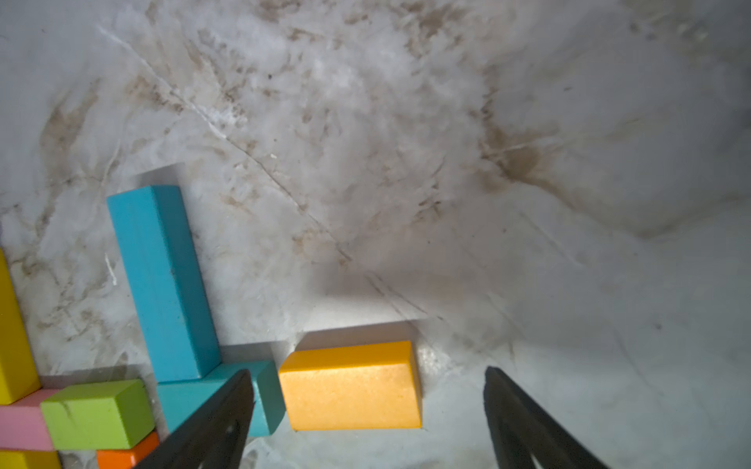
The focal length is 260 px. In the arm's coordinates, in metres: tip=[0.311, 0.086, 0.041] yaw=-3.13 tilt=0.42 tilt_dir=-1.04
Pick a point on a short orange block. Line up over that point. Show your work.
Short orange block: pixel (351, 386)
Where the gripper would land: (378, 362)
Gap right in the image ≈ -0.011 m
Gap up in the image ≈ -0.011 m
Image right, in the arm's axes = (cos(yaw), sin(yaw)) = (cos(-3.13), sin(-3.13)) = (-1.000, -0.012)
Image up, in the arm's axes = (-sin(yaw), cos(yaw)) = (0.012, -1.000)
Move = gap right × image right + gap up × image up = -0.011 × (-1.000, -0.012) + (-0.011) × (0.012, -1.000) = (0.011, 0.011) m
Target = tip + move = (0.311, 0.086) + (0.011, 0.011) = (0.322, 0.097) m
Distance to move = √(0.011² + 0.011²) = 0.016 m
Lined up before the move (within 0.02 m)? 0.016 < 0.02, so yes
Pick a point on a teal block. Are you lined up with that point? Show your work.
Teal block: pixel (266, 392)
Where the gripper would land: (378, 362)
Gap right in the image ≈ -0.054 m
Gap up in the image ≈ -0.023 m
Image right, in the arm's axes = (cos(yaw), sin(yaw)) = (cos(-3.13), sin(-3.13)) = (-1.000, -0.012)
Image up, in the arm's axes = (-sin(yaw), cos(yaw)) = (0.012, -1.000)
Move = gap right × image right + gap up × image up = -0.054 × (-1.000, -0.012) + (-0.023) × (0.012, -1.000) = (0.054, 0.024) m
Target = tip + move = (0.311, 0.086) + (0.054, 0.024) = (0.365, 0.110) m
Distance to move = √(0.054² + 0.024²) = 0.059 m
Lined up (within 0.02 m)? 0.059 ≥ 0.02, so no
